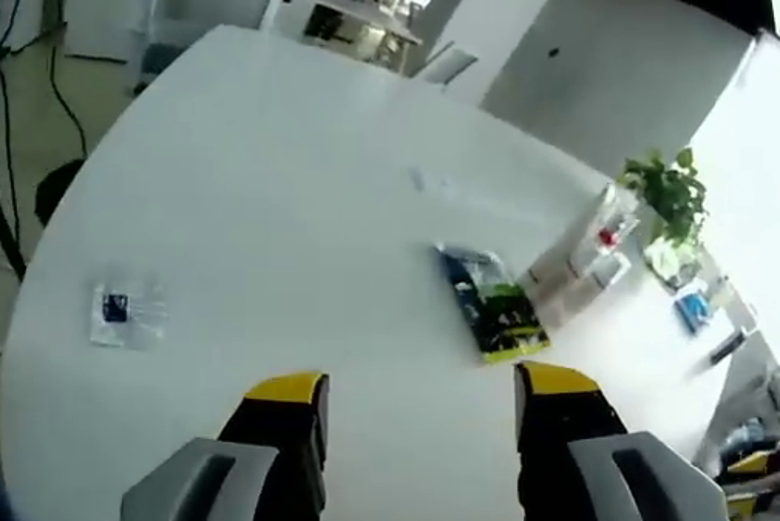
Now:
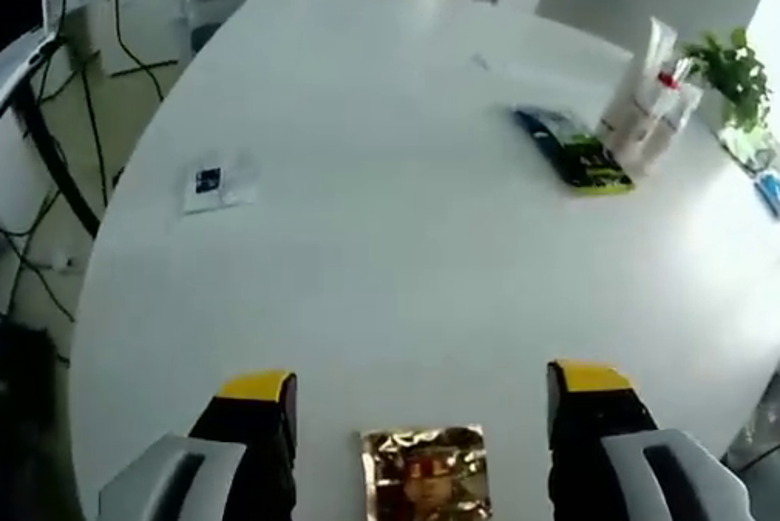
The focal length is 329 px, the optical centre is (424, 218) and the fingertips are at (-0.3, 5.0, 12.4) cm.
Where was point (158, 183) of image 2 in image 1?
[67, 290]
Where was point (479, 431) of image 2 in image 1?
out of view
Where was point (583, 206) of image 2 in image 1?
[491, 372]
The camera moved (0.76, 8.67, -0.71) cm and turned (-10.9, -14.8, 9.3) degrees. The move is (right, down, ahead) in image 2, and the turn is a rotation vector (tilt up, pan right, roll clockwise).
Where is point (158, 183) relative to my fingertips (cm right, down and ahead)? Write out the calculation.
In image 1: (67, 290)
Lens distortion: too large to triangulate
Depth: about 20.5 cm
Right of the camera: about -22.1 cm
Down from the camera: about -2.9 cm
Offset = (right, down, depth) - fingertips = (-22.1, -2.9, 20.5) - (-0.3, 5.0, 12.4) = (-21.8, -7.9, 8.1) cm
Is that point where the fingertips would close? no
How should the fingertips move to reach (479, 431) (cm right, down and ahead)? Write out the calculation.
In image 1: out of view, so can't triangulate
Depth: about 14.6 cm
Right of the camera: about 2.9 cm
Down from the camera: about 11.3 cm
Offset = (right, down, depth) - fingertips = (2.9, 11.3, 14.6) - (-0.3, 5.0, 12.4) = (3.2, 6.3, 2.2) cm
Is that point where the fingertips would close? no
